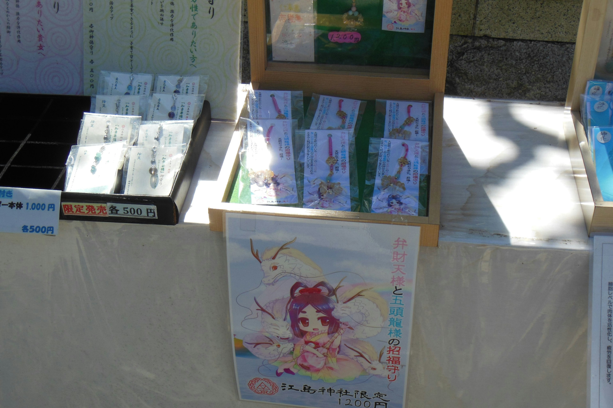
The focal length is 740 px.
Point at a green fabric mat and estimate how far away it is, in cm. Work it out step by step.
Position in the image: (361, 161)
Endpoints: (236, 172), (427, 175)
Size in pixels = sqrt((427 - 236)^2 + (175 - 172)^2) = 191 px
True size: about 22.9 cm
Distance = focal length * true size / size in pixels = 740 * 22.9 / 191 = 88.7 cm
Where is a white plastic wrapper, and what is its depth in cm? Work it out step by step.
Position in the image: (268, 162)
Endpoints: (267, 119), (269, 204)
Size in pixels = sqrt((269 - 267)^2 + (204 - 119)^2) = 85 px
True size: about 9.9 cm
Distance = focal length * true size / size in pixels = 740 * 9.9 / 85 = 86.2 cm
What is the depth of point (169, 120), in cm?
91.4
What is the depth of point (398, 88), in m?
0.930
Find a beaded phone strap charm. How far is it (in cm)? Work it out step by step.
Position in the image: (328, 184)
Endpoints: (328, 199), (331, 134)
Size in pixels = sqrt((331 - 328)^2 + (199 - 134)^2) = 65 px
True size: about 7.3 cm
Distance = focal length * true size / size in pixels = 740 * 7.3 / 65 = 83.1 cm
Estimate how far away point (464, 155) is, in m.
0.928
